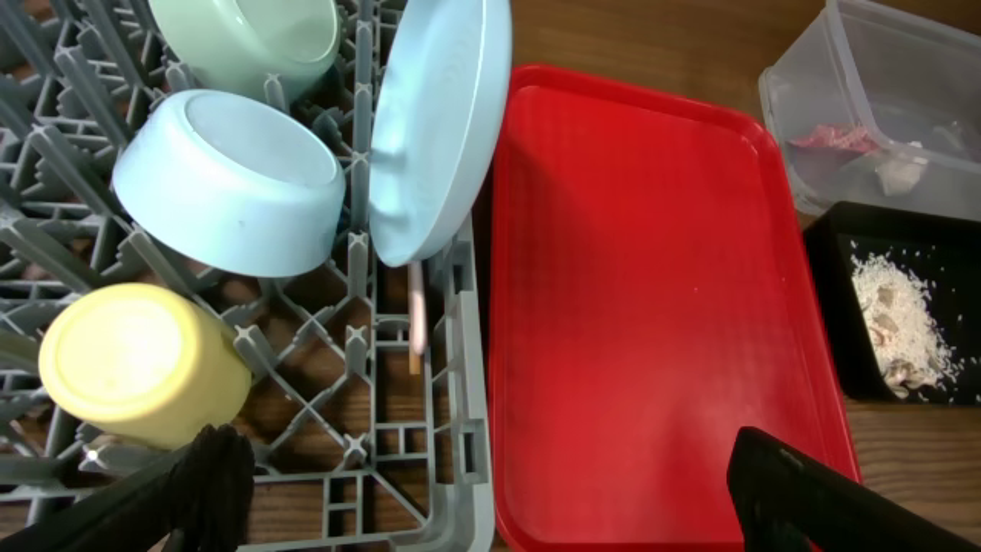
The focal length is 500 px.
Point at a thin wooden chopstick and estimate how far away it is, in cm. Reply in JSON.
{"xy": [414, 313], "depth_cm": 31.2}
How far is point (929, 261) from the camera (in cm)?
51.5
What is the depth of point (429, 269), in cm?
33.2
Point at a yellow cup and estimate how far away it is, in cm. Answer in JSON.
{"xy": [138, 356], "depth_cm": 19.8}
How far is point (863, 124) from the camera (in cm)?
41.2
